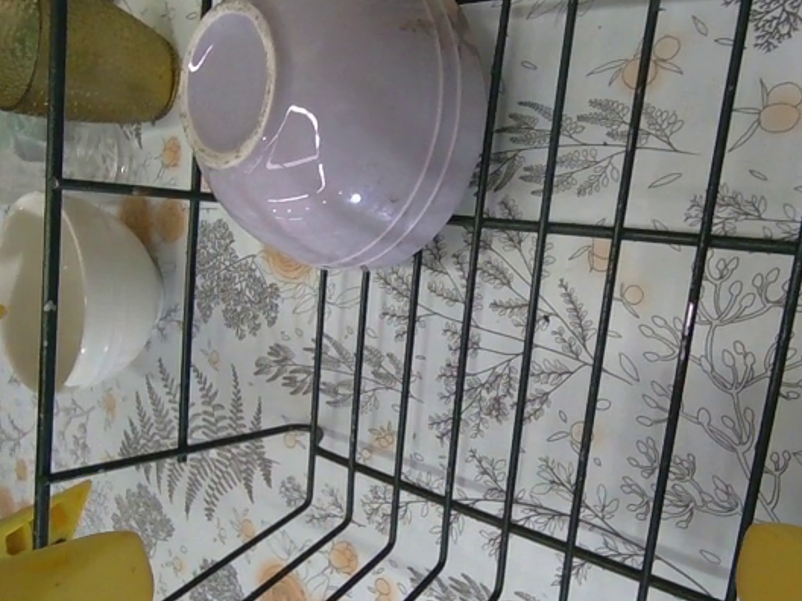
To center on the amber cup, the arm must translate left.
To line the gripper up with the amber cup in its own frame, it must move 67 millimeters up.
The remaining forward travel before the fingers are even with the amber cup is 272 millimeters.
